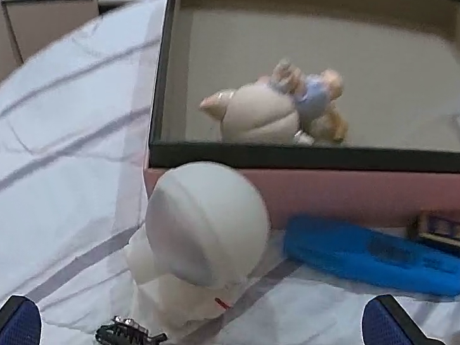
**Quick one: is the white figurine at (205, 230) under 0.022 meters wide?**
no

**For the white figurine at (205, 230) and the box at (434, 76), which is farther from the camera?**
the box

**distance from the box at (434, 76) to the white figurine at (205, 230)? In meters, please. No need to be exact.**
0.26 meters

